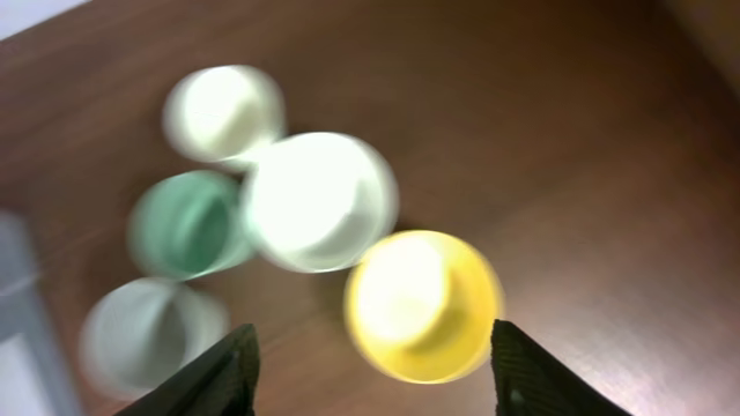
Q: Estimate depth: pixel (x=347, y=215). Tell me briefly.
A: Pixel (x=347, y=215) lies at roughly 35.9 cm from the camera.
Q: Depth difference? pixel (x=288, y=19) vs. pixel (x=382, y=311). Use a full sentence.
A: The offset in depth of pixel (x=288, y=19) relative to pixel (x=382, y=311) is 6.1 cm.
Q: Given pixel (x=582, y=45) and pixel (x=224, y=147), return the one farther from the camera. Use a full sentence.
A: Of pixel (x=582, y=45) and pixel (x=224, y=147), the one farther from the camera is pixel (x=582, y=45).
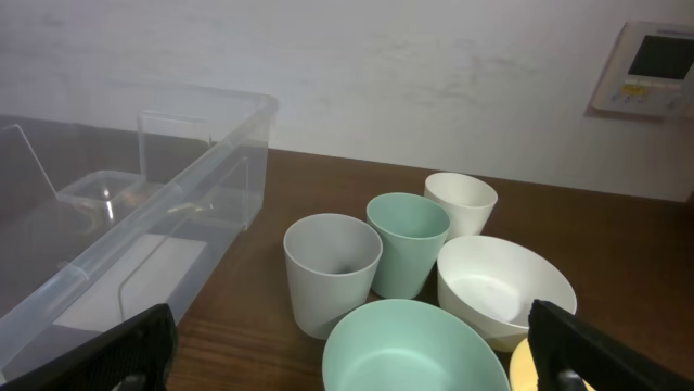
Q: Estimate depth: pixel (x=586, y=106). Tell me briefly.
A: Pixel (x=586, y=106) lies at roughly 55.5 cm from the camera.
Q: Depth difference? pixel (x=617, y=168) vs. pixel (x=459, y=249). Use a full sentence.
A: The offset in depth of pixel (x=617, y=168) relative to pixel (x=459, y=249) is 24.5 cm.
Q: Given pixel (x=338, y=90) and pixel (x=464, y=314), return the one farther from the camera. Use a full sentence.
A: Of pixel (x=338, y=90) and pixel (x=464, y=314), the one farther from the camera is pixel (x=338, y=90).
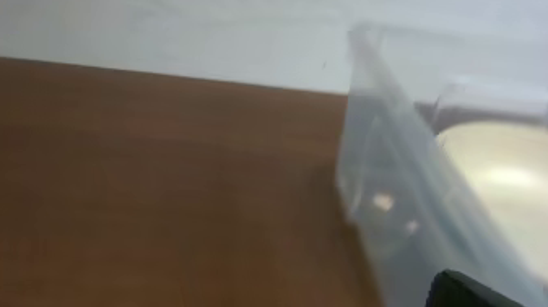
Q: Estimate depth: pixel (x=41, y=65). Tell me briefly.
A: Pixel (x=41, y=65) lies at roughly 57.8 cm from the camera.
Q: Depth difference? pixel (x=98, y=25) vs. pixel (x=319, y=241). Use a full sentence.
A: The offset in depth of pixel (x=98, y=25) relative to pixel (x=319, y=241) is 16.4 cm.
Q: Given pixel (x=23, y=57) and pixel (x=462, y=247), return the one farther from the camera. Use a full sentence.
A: Of pixel (x=23, y=57) and pixel (x=462, y=247), the one farther from the camera is pixel (x=23, y=57).
